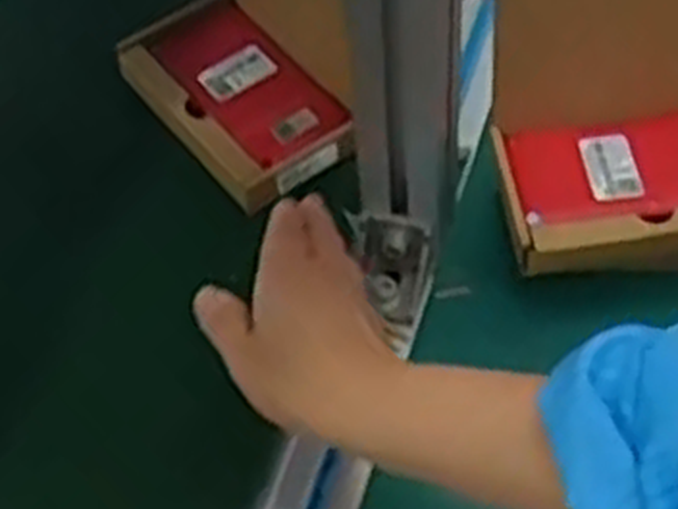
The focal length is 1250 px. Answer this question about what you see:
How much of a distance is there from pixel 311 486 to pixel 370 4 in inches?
8.58

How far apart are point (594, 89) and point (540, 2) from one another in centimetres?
6.3

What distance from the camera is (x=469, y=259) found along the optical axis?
2.177ft

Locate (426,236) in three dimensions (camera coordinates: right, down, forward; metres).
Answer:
(0.044, -0.009, 0.628)

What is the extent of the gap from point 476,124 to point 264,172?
0.382 feet

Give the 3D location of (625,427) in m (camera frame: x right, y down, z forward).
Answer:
(0.092, 0.056, 0.398)

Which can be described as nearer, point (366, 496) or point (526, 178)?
point (366, 496)

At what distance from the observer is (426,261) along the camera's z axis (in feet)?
2.08

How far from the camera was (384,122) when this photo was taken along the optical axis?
57.6 cm

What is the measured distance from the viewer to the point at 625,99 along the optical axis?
0.69m

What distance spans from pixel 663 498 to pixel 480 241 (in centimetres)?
30.0

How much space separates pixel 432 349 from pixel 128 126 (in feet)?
0.89

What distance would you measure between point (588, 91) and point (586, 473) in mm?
353

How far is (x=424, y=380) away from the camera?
0.47m

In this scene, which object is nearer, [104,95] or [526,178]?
[526,178]

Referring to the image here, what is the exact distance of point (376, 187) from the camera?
0.62m

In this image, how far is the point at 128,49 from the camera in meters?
0.74

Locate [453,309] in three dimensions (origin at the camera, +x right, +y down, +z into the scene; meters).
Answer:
(0.061, 0.029, 0.661)

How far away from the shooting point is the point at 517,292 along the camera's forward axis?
65.8 centimetres

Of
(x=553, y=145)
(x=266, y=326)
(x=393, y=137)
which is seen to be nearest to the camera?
(x=266, y=326)

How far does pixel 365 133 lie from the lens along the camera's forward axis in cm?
59.2

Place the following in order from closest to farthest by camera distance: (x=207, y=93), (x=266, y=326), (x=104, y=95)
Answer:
(x=266, y=326), (x=207, y=93), (x=104, y=95)

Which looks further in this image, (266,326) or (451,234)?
(451,234)
